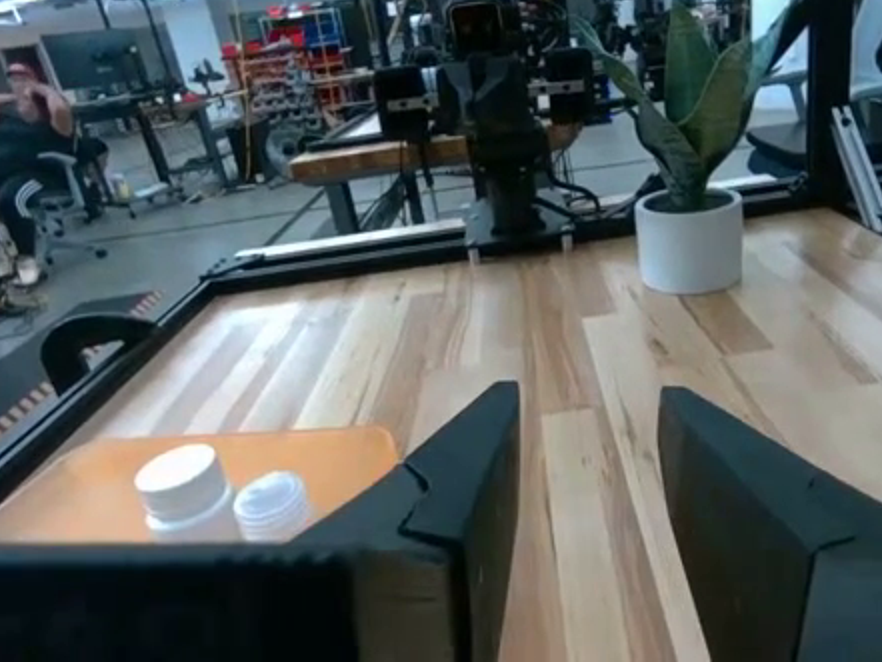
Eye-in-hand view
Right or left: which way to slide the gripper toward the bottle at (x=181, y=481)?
left

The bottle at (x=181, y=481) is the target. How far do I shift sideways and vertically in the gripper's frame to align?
left by 183 mm, then down by 129 mm

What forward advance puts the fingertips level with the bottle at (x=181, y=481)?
166 mm

